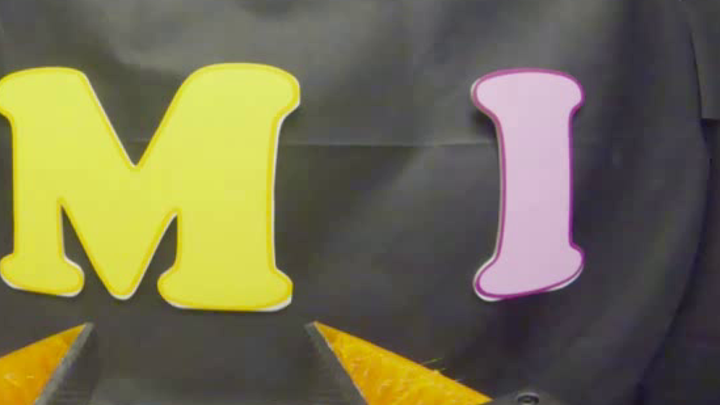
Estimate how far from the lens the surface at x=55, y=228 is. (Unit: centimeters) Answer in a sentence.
The z-distance from the camera to the surface at x=55, y=228 is 37.1 cm.

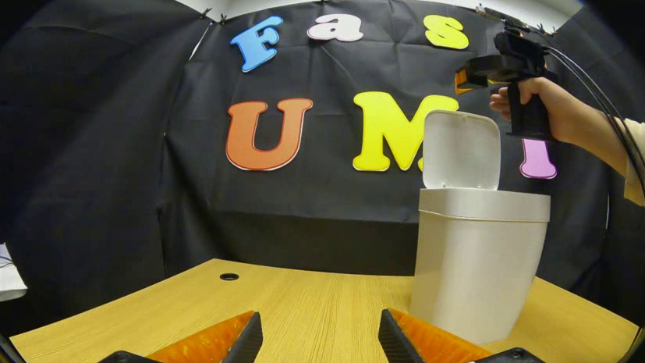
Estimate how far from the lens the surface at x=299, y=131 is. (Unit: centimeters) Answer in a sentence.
The z-distance from the camera to the surface at x=299, y=131 is 77.4 cm.

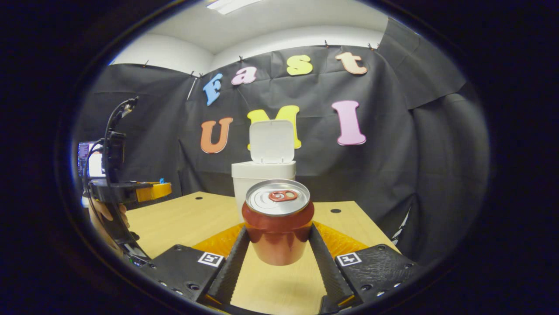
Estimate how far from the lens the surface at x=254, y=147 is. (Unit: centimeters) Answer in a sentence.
The z-distance from the camera to the surface at x=254, y=147 is 60.5 cm.

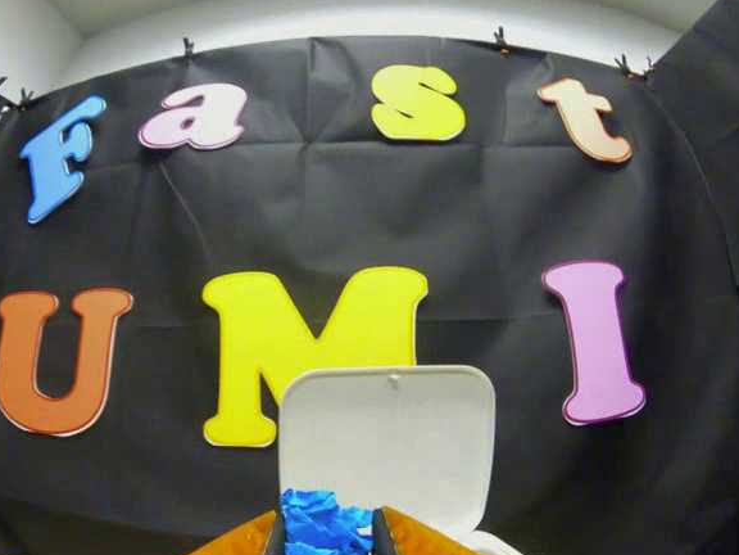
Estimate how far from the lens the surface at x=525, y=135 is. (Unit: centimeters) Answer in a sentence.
The z-distance from the camera to the surface at x=525, y=135 is 74.6 cm.

